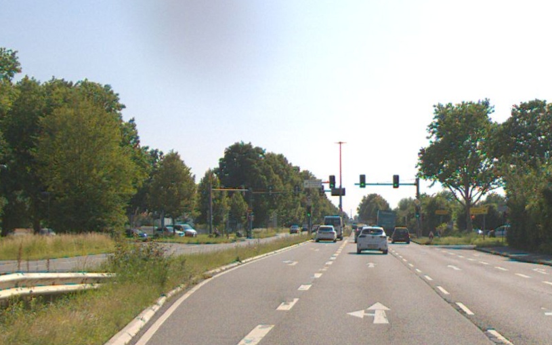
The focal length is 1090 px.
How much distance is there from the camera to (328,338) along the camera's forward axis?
49.8 ft

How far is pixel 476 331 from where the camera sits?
16.0 metres

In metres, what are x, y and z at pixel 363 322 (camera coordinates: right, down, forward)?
(1.41, 2.32, 17.54)

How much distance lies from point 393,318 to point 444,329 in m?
1.81

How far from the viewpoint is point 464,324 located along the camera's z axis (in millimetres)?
17254

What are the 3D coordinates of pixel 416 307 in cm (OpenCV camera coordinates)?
(269, 246, 2075)

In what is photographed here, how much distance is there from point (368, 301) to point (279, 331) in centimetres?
603

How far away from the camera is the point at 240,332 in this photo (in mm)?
16201

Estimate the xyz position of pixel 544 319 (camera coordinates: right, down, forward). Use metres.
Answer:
(4.58, 2.39, 18.30)

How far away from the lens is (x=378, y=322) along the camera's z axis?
1750cm

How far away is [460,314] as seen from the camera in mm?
19060

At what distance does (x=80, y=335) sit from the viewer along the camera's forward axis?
543 inches

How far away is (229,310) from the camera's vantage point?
19.6 m

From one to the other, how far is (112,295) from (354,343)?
5778 millimetres

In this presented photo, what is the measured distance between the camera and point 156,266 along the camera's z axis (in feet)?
84.9
